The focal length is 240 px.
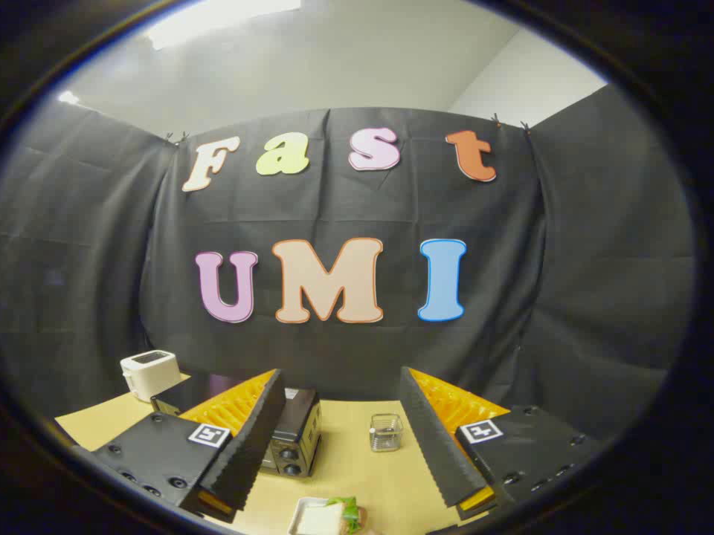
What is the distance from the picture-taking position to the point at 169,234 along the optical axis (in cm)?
84.3

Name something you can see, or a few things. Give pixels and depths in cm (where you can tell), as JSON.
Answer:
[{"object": "small clear glass jar", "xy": [386, 432]}, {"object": "pale wooden tabletop", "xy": [348, 460]}, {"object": "white slot toaster", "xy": [147, 372]}, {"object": "black boxy toaster oven", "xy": [292, 438], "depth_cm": 30.5}]

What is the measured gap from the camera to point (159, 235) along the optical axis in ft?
2.731

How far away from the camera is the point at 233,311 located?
0.803m

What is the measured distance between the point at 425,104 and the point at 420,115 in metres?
0.184

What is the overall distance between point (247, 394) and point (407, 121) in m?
1.078

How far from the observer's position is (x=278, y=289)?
31.29 inches

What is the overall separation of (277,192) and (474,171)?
29.18 inches

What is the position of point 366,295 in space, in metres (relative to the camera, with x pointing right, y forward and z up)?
(0.030, 0.772, -0.102)

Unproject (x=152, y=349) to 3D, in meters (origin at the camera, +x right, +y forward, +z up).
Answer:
(-0.981, 0.791, -0.442)

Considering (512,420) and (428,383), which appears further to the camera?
(428,383)

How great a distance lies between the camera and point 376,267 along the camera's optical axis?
779mm

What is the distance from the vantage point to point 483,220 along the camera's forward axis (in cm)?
76.6

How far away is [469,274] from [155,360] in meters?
1.168

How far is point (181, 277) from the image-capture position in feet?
2.711

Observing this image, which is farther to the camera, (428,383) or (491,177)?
(491,177)

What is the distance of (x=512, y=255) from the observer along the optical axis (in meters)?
0.740
